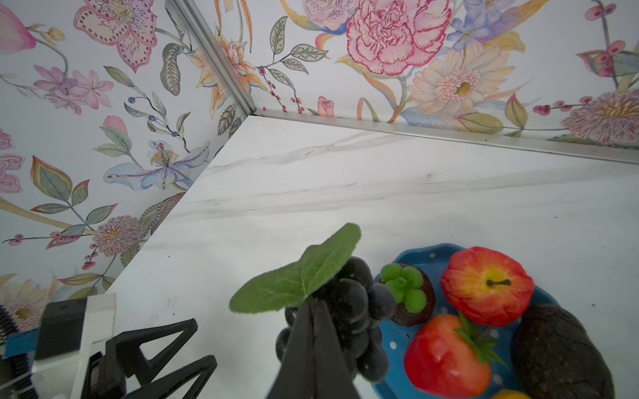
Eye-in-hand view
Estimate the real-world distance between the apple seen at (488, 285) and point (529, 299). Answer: 3.6 centimetres
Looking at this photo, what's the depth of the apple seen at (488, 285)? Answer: 20.4 centimetres
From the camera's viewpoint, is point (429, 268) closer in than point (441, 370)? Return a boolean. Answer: False
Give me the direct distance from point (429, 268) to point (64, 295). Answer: 67.4 centimetres
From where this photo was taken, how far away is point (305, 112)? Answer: 58.1 centimetres
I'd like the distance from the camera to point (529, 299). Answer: 20.1 centimetres
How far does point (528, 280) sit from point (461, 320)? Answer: 6.7 centimetres
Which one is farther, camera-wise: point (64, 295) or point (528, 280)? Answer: Point (64, 295)
